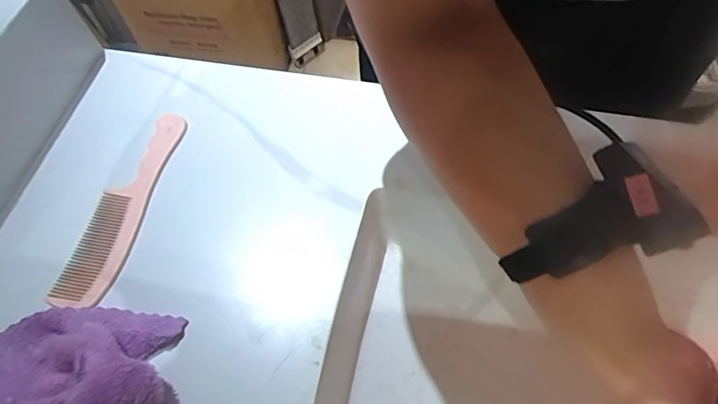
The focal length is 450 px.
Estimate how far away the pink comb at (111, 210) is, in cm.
43.4
